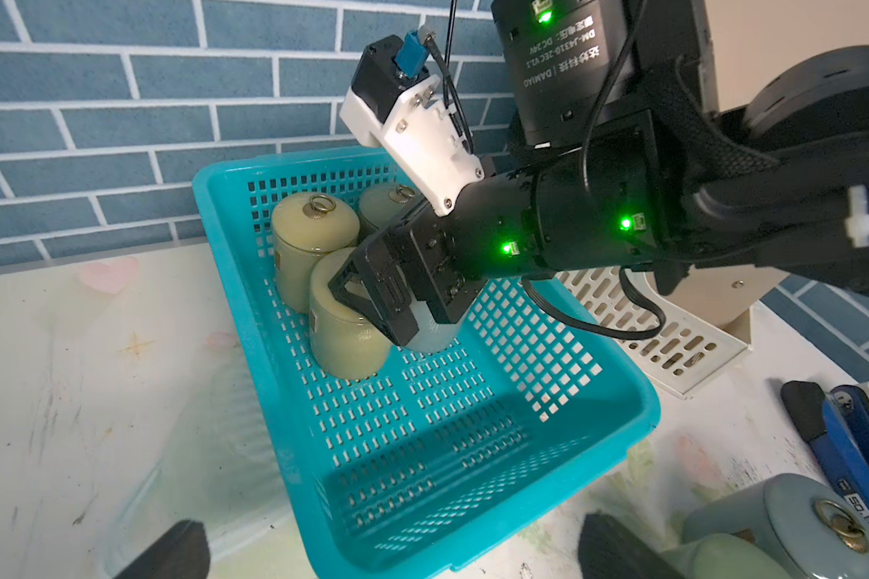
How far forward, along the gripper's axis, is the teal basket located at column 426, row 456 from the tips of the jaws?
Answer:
Measured along the approach axis, the fingertips are short of the teal basket by 181 mm.
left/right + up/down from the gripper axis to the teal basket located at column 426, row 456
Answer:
The sideways and vertical offset from the gripper's axis to the teal basket located at column 426, row 456 is 29 mm right and 178 mm down.
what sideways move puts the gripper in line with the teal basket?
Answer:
With respect to the gripper tips, the lateral displacement of the teal basket is 29 mm right.
